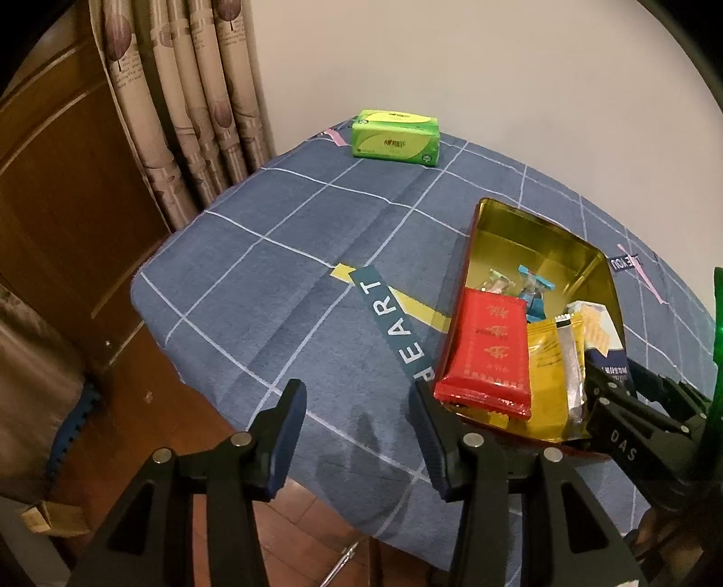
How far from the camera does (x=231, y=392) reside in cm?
20.2

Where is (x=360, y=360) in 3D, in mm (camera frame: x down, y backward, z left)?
(38, -216, -3)

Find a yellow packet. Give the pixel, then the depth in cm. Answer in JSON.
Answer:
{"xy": [549, 361], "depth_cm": 16.6}

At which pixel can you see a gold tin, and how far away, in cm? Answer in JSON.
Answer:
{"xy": [520, 226], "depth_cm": 26.8}

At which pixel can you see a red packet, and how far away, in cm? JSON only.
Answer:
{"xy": [490, 348], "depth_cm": 16.2}

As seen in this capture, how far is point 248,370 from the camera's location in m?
0.21

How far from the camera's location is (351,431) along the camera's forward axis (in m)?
0.19

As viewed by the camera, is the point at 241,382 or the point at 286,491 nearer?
the point at 241,382

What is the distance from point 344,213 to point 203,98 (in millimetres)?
626

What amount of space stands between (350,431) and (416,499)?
0.231 ft

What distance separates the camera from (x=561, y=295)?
25.0 cm

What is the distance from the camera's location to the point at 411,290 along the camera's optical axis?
25.2cm

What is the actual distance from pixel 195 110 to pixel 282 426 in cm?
80.1

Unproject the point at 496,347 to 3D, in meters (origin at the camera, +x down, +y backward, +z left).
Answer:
(0.023, -0.163, -0.090)

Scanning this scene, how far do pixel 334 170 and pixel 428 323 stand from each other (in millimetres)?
275

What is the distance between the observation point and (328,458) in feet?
0.58

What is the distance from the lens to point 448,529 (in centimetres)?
14.4

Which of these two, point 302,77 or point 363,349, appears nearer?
point 363,349

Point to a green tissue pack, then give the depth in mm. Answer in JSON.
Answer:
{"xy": [396, 138], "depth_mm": 353}

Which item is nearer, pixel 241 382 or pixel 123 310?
pixel 241 382

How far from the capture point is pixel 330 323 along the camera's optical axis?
0.23 metres
